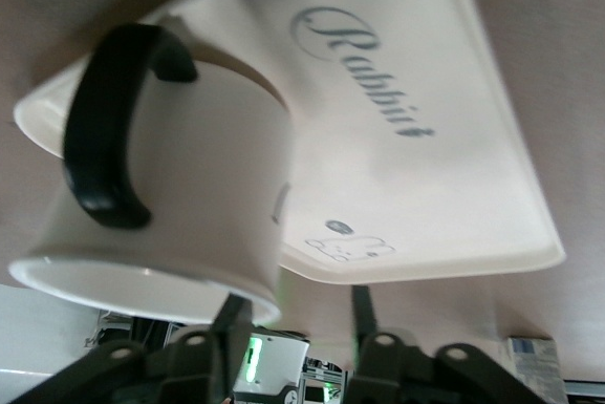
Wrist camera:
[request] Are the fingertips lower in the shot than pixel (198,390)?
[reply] No.
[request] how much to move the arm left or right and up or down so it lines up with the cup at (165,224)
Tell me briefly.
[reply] 1.5 inches left and 1.9 inches up, roughly.
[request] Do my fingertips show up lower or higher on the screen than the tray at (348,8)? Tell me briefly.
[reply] The fingertips are lower in the photo.
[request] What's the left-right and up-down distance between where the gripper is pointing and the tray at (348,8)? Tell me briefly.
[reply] It needs 0.7 inches right and 4.6 inches up.
